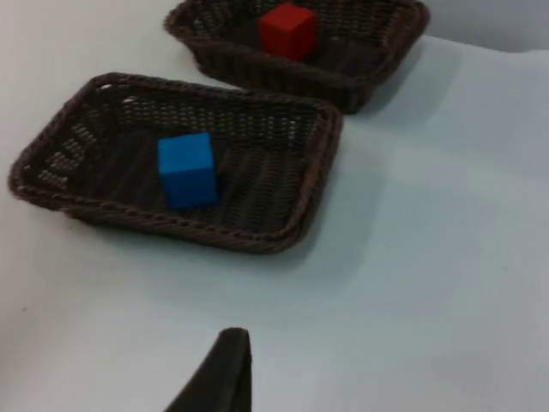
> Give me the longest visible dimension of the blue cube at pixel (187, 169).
about 7.0 centimeters
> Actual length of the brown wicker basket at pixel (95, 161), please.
about 29.2 centimeters
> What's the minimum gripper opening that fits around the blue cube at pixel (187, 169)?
about 4.9 centimeters
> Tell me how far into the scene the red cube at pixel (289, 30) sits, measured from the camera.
about 61.6 centimeters
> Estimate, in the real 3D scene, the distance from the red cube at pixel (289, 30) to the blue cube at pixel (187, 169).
about 24.4 centimeters
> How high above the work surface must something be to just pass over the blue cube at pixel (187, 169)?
about 6.4 centimeters
